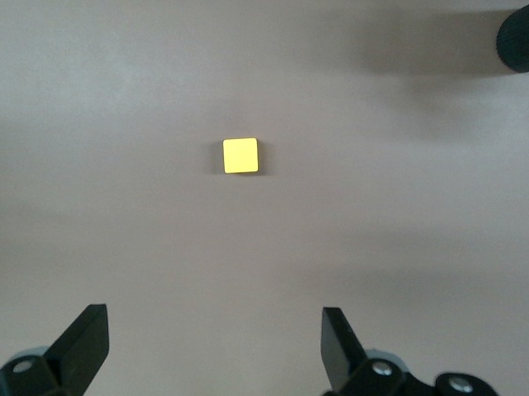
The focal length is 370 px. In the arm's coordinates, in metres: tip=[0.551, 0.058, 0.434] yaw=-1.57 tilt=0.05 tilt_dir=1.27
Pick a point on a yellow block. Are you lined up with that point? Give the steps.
Yellow block: pixel (241, 156)
Spot straight below the gripper: (246, 193)
Offset right in the image ~ -0.005 m
Offset up in the image ~ 0.061 m
Image right, in the arm's axes = (cos(yaw), sin(yaw)) = (cos(-1.57), sin(-1.57)) = (0.001, -1.000)
Image up, in the arm's axes = (-sin(yaw), cos(yaw)) = (1.000, 0.001)
Move = offset right * image right + offset up * image up = -0.005 * (0.001, -1.000) + 0.061 * (1.000, 0.001) = (0.061, 0.005) m
Target = tip + move = (0.551, 0.058) + (0.061, 0.005) = (0.612, 0.063) m
Length of the move = sqrt(0.061**2 + 0.005**2) = 0.061 m
Lined up (within 0.02 m)? 0.061 >= 0.02, so no
